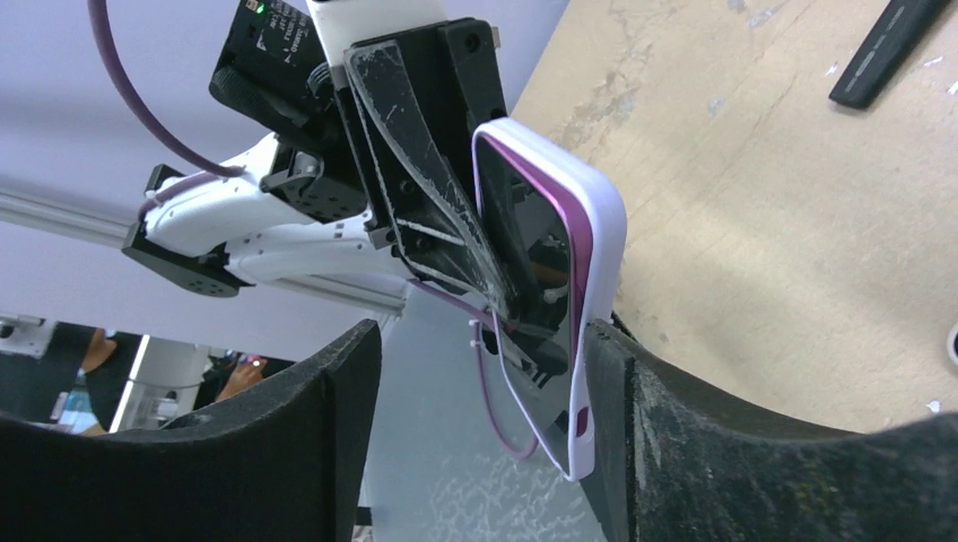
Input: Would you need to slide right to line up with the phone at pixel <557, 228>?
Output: Yes.
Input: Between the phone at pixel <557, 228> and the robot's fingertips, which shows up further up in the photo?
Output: The phone at pixel <557, 228>.
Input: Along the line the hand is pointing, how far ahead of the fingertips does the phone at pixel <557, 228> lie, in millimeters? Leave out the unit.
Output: 18
